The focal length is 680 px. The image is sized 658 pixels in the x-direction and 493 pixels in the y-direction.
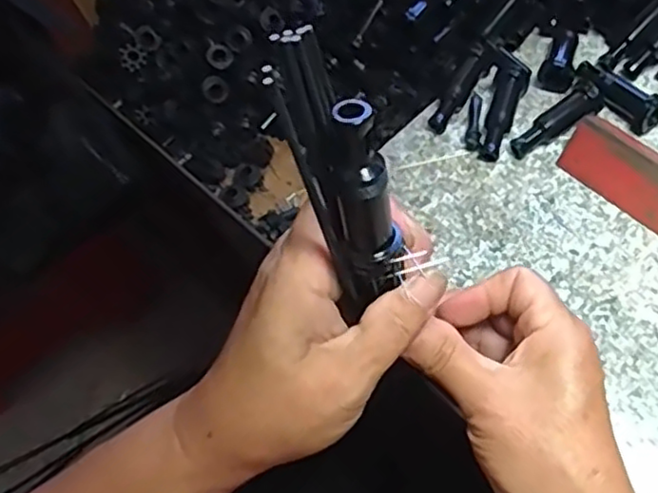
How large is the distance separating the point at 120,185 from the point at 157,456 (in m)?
0.298

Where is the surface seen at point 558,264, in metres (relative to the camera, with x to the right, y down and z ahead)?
(0.136, 0.011, 0.389)

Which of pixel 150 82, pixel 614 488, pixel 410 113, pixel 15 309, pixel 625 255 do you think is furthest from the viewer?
pixel 15 309

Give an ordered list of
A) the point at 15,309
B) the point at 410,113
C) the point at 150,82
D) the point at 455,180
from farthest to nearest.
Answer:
the point at 15,309 → the point at 150,82 → the point at 410,113 → the point at 455,180

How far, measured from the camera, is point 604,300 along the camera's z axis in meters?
0.372

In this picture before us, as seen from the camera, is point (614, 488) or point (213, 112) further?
point (213, 112)

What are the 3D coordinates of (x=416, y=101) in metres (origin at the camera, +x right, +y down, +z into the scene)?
(0.063, -0.103, 0.479)

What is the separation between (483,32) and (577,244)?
0.585ft

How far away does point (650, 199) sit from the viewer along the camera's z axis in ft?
1.277

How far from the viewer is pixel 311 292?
253 mm

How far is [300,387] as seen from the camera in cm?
25.1

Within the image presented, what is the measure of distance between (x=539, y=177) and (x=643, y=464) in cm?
18.5

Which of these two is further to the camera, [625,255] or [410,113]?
[410,113]

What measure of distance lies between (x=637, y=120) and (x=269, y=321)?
295 mm

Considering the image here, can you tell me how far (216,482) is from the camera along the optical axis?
27.6cm

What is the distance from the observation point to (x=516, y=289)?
0.957 feet

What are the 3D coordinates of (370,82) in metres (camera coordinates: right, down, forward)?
(0.031, -0.120, 0.501)

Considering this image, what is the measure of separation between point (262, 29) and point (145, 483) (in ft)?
1.117

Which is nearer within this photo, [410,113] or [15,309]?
[410,113]

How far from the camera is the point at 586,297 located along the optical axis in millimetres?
375

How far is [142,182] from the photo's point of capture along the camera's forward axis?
56.9 cm

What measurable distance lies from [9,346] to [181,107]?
44.06 inches

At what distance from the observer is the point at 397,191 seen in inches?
17.36
